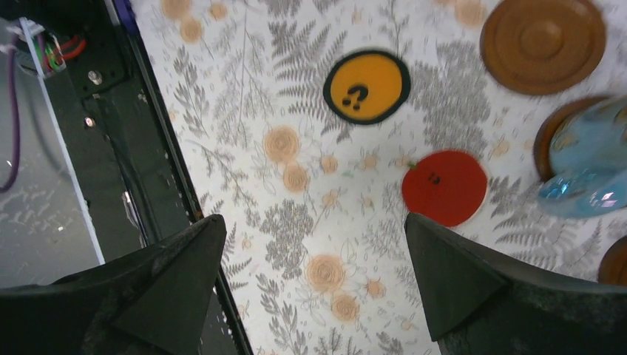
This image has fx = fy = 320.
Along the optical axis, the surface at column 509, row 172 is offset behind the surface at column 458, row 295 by 221 mm.
